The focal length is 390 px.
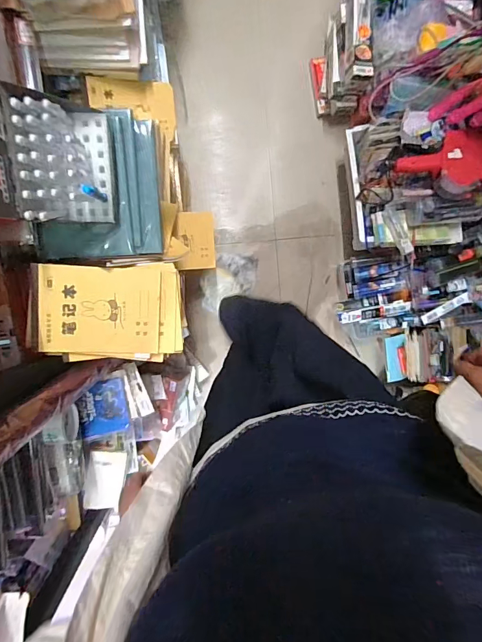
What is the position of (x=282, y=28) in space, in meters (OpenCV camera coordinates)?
(0.118, -0.827, 1.111)

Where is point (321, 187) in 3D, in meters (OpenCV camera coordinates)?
(0.229, -0.380, 1.118)

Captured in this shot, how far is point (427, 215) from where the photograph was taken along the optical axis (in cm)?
86.9

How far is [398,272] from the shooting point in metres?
1.016

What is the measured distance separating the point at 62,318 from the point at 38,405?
0.455ft

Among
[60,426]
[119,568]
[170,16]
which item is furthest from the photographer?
[170,16]

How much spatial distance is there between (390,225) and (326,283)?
285 millimetres

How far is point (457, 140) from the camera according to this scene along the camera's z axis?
2.692 feet

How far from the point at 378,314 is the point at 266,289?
1.046 ft

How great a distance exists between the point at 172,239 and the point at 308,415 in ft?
1.459

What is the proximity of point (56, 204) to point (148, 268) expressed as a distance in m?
0.166

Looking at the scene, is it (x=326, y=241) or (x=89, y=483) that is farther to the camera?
(x=326, y=241)

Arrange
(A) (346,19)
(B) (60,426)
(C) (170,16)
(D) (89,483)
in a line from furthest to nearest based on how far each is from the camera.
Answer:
(C) (170,16) → (A) (346,19) → (D) (89,483) → (B) (60,426)

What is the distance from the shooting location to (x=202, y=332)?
1204mm

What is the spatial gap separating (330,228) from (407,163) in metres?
0.337

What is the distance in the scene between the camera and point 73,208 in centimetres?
59.2

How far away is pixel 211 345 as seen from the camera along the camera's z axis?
46.46 inches

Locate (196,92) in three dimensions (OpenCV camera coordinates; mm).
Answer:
(-122, -629, 1082)

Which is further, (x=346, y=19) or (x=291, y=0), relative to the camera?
(x=291, y=0)

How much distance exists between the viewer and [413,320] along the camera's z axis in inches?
40.30

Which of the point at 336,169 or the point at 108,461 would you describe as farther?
the point at 336,169

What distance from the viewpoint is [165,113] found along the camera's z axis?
846 millimetres

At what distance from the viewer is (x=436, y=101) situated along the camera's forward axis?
83.4 cm
